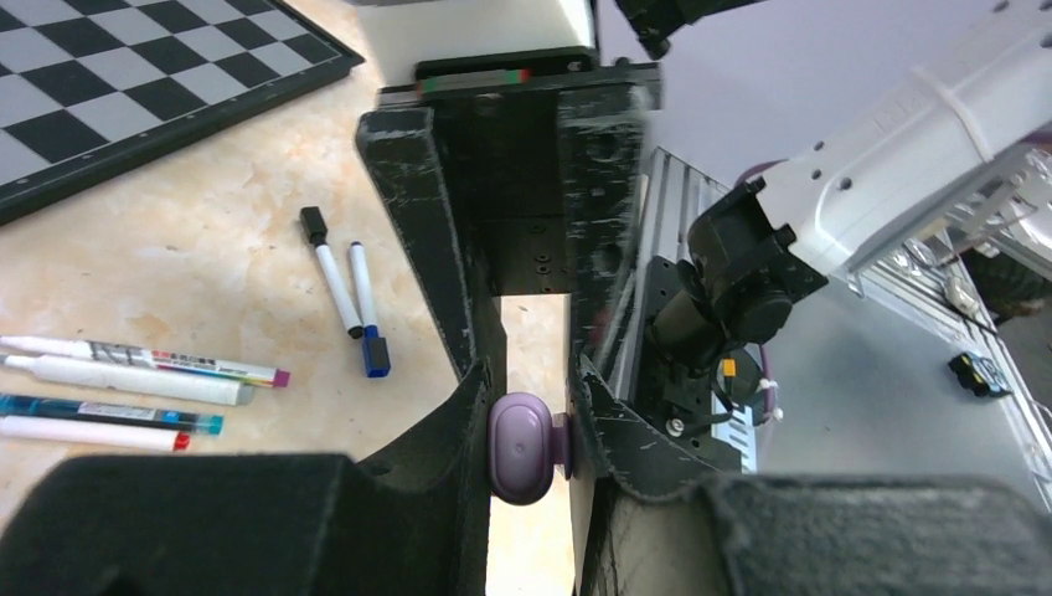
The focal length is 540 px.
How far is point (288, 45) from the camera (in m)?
0.46
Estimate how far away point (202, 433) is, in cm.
27.2
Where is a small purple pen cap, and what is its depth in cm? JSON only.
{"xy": [527, 446], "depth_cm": 11.1}
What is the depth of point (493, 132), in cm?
14.8
